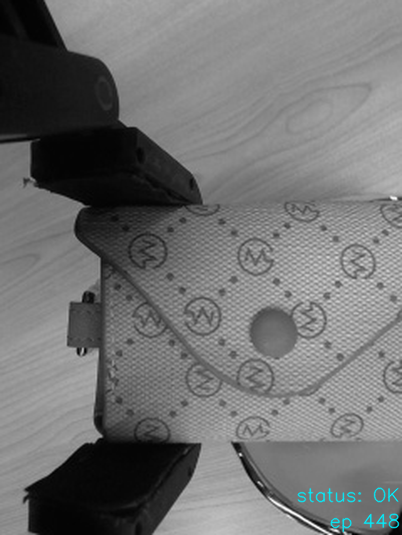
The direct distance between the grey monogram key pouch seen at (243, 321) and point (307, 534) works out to 25.9 cm.
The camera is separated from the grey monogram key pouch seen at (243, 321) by 7.6 cm.
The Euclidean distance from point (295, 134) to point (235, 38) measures 5.9 cm.
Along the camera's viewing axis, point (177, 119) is 20.8 cm out.
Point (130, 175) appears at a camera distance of 6.6 cm.
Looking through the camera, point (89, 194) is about 7.6 cm away.
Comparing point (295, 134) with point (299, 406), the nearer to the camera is point (299, 406).
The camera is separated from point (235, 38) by 19.6 cm.
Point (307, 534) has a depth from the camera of 24.8 cm.
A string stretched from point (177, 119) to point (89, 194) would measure 14.9 cm.
